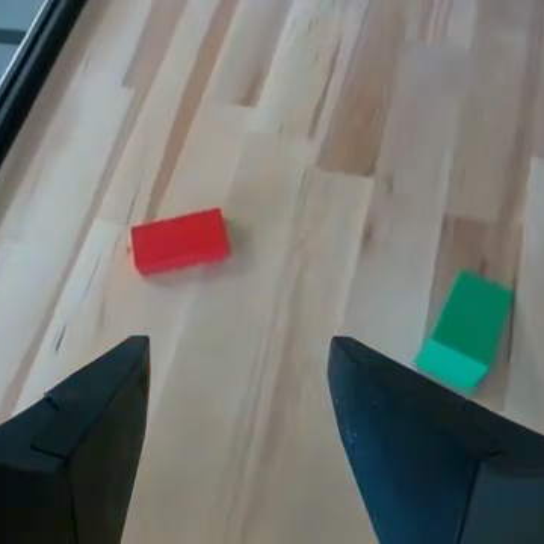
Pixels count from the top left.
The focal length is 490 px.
the red block at pixel (180, 239) long side (cm):
6.4
closer one (the green block at pixel (467, 331), the red block at pixel (180, 239)):
green block
grip width for the red block at pixel (180, 239) (cm):
3.2
